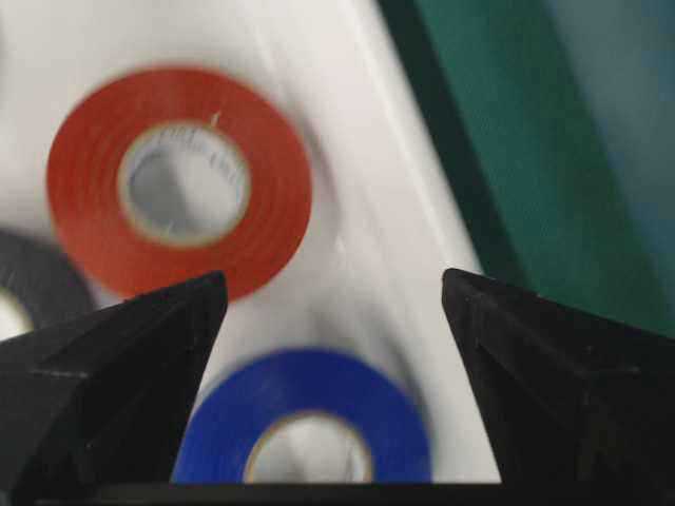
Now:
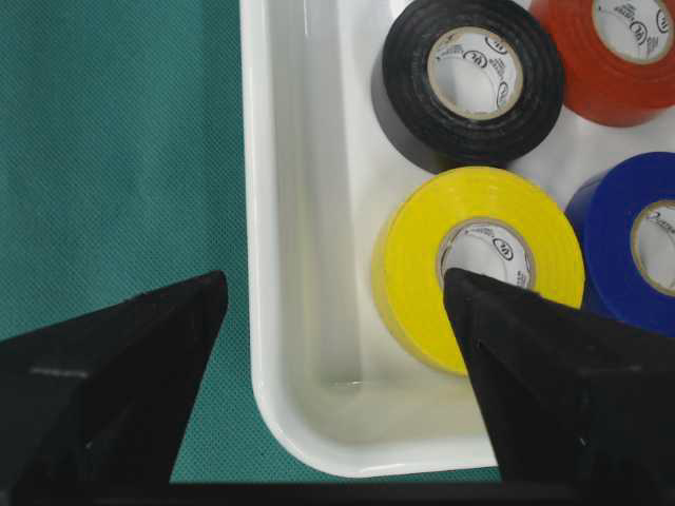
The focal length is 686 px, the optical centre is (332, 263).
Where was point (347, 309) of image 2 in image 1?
out of view
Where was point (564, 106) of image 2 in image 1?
hidden
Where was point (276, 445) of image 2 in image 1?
out of view
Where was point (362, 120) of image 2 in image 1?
out of view
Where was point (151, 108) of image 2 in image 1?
out of view
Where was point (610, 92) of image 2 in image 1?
hidden
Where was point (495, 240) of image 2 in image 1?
out of view
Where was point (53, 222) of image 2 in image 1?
out of view
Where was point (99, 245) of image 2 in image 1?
out of view
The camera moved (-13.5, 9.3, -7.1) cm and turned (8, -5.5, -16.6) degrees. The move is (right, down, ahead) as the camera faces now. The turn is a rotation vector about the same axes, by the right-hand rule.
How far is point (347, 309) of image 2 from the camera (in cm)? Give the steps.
Match in image 1: out of view, so can't triangulate
Depth ≈ 24.6 cm
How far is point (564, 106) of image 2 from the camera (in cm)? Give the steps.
Match in image 1: hidden, so can't triangulate
Depth ≈ 27.9 cm
